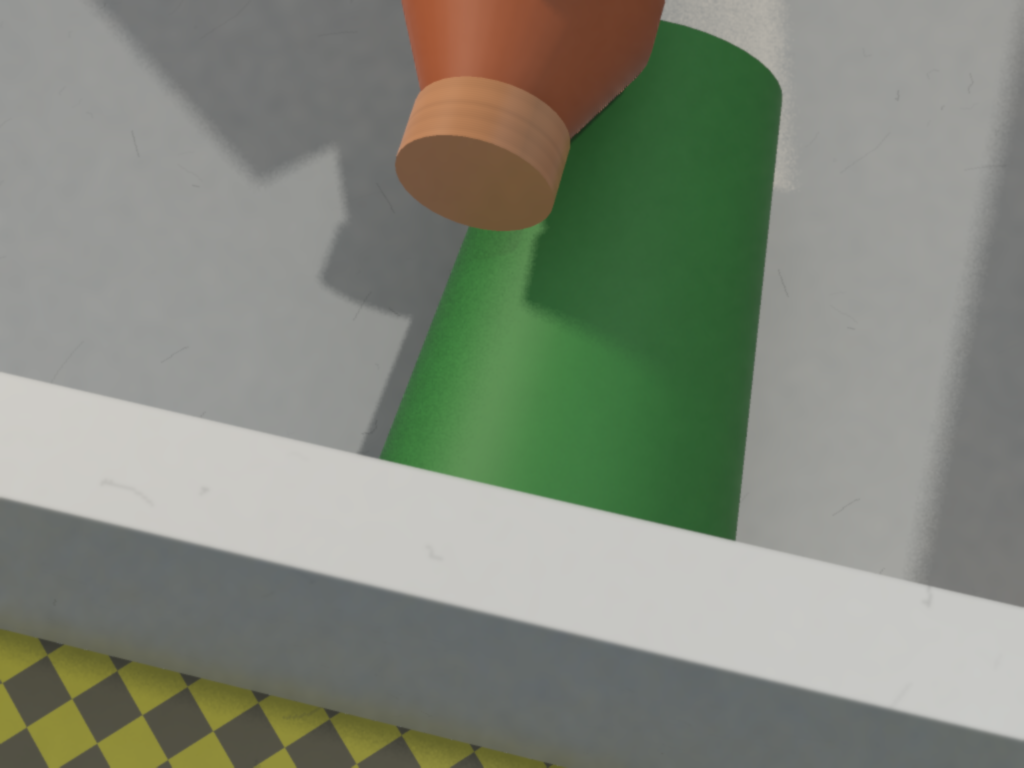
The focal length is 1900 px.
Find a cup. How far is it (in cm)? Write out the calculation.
Pixel: (617, 308)
Opposite edges: (468, 227), (761, 295)
Apparent size = sqrt((761 - 468)^2 + (295 - 227)^2) = 301 px
True size ≈ 6.2 cm
Distance = focal length * true size / apparent size = 1900 * 6.2 / 301 = 39.1 cm
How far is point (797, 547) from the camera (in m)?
0.425
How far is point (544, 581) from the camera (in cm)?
20.7
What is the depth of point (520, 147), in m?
0.336
